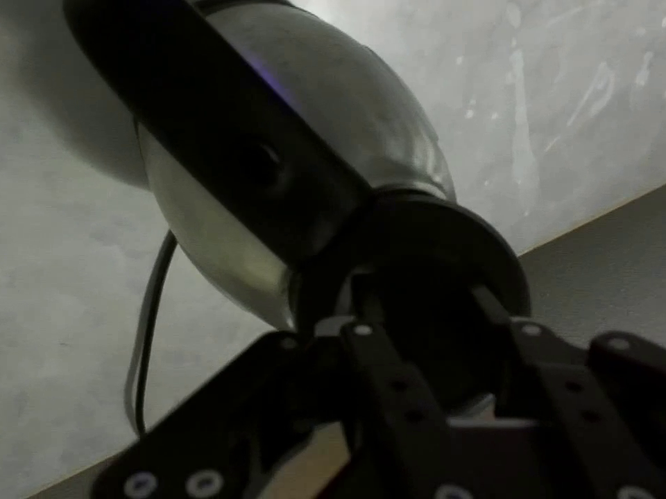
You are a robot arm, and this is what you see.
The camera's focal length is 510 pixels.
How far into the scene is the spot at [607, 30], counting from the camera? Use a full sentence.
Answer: The estimated depth of the spot at [607, 30] from the camera is 48.0cm.
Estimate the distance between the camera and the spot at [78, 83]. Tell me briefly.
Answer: The camera is separated from the spot at [78, 83] by 33.8cm.
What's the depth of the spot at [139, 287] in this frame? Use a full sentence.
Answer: The image puts the spot at [139, 287] at a depth of 43.8cm.
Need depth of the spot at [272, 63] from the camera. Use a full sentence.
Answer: The z-distance from the camera to the spot at [272, 63] is 22.5cm.
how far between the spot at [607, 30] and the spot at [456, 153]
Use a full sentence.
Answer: Taking depth into account, the spot at [607, 30] and the spot at [456, 153] are 17.9cm apart.
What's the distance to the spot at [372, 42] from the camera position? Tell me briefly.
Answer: The depth of the spot at [372, 42] is 39.9cm.
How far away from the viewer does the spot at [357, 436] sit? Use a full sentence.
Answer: The z-distance from the camera to the spot at [357, 436] is 10.6cm.
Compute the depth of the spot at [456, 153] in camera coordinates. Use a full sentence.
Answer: Seen from the camera, the spot at [456, 153] lies at a depth of 49.1cm.
